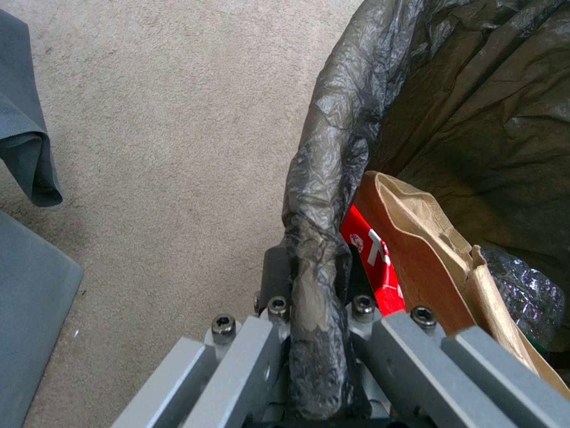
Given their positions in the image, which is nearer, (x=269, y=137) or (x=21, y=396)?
(x=21, y=396)

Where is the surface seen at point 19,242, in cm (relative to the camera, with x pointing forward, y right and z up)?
(30.3, -28.1, -2.1)

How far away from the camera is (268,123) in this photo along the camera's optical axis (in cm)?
45.7

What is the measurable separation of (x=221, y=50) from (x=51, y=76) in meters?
0.274

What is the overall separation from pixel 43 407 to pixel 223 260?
0.241 meters

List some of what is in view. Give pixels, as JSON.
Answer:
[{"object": "red-and-white packet", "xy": [371, 261]}, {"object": "brown paper bag", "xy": [427, 261]}]

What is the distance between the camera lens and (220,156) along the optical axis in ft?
1.441

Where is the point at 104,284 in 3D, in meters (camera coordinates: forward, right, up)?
(0.378, -0.238, -0.068)

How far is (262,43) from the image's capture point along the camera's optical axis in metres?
0.501

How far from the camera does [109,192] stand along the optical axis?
415 mm

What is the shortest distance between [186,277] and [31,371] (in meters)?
0.178

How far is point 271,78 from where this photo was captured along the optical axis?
48.0 cm

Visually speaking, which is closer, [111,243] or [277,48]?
[111,243]

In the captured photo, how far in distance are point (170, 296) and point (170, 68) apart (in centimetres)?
28.8

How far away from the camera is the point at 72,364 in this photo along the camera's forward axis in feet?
1.144

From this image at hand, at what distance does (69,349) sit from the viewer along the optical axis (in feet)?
1.158

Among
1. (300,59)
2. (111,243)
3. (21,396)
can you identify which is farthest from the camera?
(300,59)

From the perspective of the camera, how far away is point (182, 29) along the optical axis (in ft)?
1.675
